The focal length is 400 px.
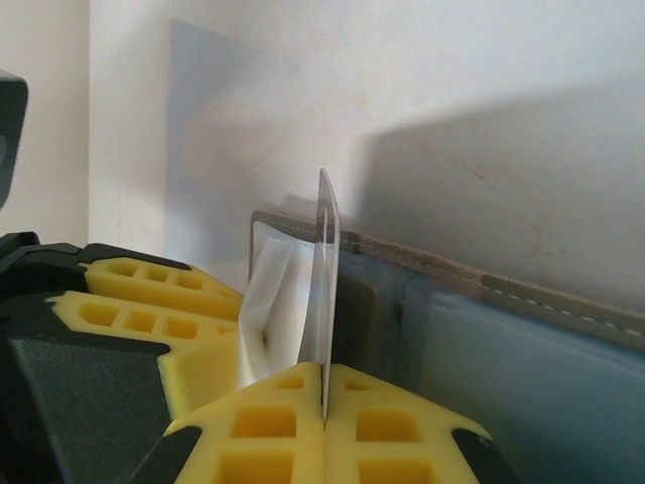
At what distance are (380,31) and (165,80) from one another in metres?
0.199

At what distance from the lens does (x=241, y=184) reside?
0.174 meters

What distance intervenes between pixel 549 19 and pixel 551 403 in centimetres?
7.2

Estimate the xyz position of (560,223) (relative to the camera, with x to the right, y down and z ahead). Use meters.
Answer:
(0.044, -0.003, 0.072)

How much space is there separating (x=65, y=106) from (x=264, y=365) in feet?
1.915

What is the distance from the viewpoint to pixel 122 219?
0.371 metres

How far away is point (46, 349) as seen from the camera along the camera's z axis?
0.096 metres

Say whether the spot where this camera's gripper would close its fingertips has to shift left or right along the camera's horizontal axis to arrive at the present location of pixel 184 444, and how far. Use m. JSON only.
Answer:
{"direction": "left", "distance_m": 0.022}

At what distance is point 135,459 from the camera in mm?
110

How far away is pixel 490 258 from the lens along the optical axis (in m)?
0.084

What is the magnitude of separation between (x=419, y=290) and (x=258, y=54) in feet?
0.396

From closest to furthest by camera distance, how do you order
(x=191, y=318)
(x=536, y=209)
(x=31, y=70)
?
(x=536, y=209)
(x=191, y=318)
(x=31, y=70)

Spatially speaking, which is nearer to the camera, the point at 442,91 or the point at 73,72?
the point at 442,91

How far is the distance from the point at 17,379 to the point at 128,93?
0.310m

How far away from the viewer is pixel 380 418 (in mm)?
71

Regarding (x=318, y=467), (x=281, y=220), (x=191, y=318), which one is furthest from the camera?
(x=281, y=220)

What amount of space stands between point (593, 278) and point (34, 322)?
0.415 ft

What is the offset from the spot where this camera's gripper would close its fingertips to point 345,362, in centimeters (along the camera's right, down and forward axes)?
(0.6, 0.2, 2.3)

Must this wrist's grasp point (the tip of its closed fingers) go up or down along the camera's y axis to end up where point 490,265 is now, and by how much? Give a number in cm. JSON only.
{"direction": "up", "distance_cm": 2.9}

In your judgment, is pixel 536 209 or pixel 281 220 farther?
pixel 281 220

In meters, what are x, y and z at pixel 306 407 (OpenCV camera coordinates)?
(-0.002, 0.029, 0.070)

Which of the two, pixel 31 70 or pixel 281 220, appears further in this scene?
pixel 31 70

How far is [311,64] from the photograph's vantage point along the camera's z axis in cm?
13.3

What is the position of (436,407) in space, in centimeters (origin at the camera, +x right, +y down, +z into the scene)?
(2.1, 2.9, 7.0)

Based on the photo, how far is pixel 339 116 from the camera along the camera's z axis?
12.2 cm

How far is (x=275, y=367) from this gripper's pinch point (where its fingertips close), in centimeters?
4.1

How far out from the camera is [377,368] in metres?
0.106
